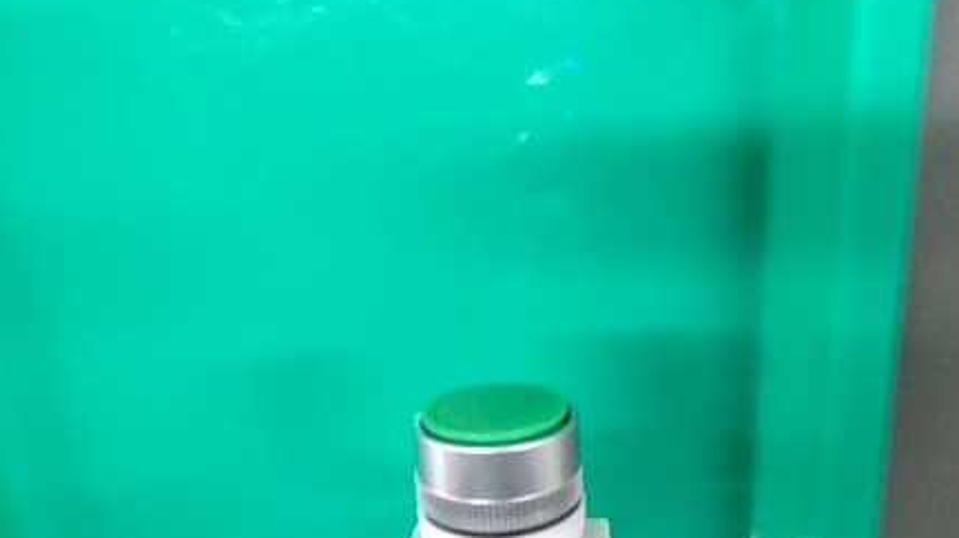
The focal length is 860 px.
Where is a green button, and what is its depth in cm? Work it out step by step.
Location: (495, 415)
Edge pixels: (421, 416), (568, 416)
Apparent span = 568 - 421 = 147 px
Physical span ~ 2.6 cm
Distance = focal length * physical span / apparent span = 860 * 2.6 / 147 = 15.2 cm
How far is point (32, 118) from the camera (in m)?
0.208
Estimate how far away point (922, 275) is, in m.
0.216
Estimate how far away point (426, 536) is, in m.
0.149
